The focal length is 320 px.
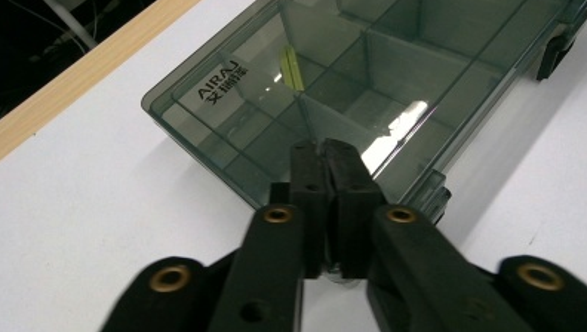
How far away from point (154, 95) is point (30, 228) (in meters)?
0.124

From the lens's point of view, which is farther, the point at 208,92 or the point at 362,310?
the point at 208,92

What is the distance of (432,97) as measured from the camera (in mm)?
157

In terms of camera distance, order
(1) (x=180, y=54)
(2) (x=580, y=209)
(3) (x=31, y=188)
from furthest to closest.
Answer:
(1) (x=180, y=54) → (3) (x=31, y=188) → (2) (x=580, y=209)

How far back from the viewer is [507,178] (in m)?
0.143

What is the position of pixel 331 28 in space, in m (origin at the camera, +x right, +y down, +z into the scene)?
(0.020, -0.073, 0.171)

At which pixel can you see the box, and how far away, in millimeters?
(369, 71), 174 millimeters

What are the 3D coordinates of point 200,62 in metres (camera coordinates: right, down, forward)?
(-0.050, -0.056, 0.176)

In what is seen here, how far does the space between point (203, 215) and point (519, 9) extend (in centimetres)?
17.6

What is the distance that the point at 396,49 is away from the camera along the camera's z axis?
149 mm

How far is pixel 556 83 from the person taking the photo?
16.1 cm

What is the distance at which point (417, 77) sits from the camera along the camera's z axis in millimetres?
154

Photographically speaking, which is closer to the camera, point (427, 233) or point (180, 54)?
point (427, 233)

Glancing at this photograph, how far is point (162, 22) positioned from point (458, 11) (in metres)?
0.283

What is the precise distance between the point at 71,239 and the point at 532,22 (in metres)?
0.257

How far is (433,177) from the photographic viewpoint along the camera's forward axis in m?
0.112

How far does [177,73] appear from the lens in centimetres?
17.5

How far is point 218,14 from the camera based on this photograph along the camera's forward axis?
0.272 m
